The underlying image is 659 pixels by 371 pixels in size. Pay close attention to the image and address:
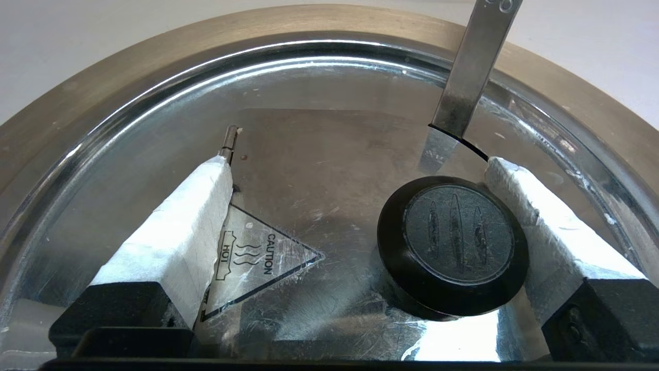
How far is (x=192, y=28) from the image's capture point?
173 millimetres

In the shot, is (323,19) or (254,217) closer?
(254,217)

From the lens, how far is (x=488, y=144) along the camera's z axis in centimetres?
14.5

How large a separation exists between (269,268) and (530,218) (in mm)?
71

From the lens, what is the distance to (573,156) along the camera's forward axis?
0.139 meters

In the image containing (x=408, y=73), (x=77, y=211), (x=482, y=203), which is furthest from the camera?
(x=408, y=73)

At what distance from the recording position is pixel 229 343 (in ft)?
0.274

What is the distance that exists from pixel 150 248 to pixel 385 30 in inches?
6.05

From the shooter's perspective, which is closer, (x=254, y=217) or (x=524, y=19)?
(x=254, y=217)

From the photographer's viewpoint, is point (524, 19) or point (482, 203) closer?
point (482, 203)

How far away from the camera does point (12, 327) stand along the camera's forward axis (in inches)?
3.92

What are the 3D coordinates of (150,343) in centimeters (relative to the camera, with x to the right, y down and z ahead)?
(-3.1, 2.6, 5.7)

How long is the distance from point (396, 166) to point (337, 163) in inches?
0.79

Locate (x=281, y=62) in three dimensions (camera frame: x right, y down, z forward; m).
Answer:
(-0.024, -0.064, 0.166)

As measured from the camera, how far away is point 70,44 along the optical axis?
0.581ft

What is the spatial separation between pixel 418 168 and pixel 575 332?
0.204 feet

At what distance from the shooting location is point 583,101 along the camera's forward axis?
15.2 cm

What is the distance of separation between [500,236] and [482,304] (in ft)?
0.063

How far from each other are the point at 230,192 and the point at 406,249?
0.186 feet

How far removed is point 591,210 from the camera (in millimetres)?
129

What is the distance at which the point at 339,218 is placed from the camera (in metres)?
0.103

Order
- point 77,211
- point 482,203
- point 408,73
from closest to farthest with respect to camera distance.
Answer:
point 482,203 < point 77,211 < point 408,73

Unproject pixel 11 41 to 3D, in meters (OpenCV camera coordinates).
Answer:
(-0.169, -0.078, 0.176)
